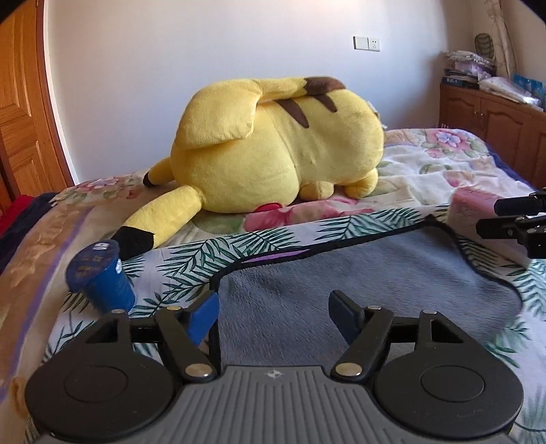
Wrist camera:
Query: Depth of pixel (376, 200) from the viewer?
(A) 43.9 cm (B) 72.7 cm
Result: A
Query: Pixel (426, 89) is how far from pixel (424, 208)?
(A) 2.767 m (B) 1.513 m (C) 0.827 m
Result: B
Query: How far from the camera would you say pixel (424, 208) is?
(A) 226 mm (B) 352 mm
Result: B
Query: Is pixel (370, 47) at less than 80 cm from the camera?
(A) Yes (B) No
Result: B
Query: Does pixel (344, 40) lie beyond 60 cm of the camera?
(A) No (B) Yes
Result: B
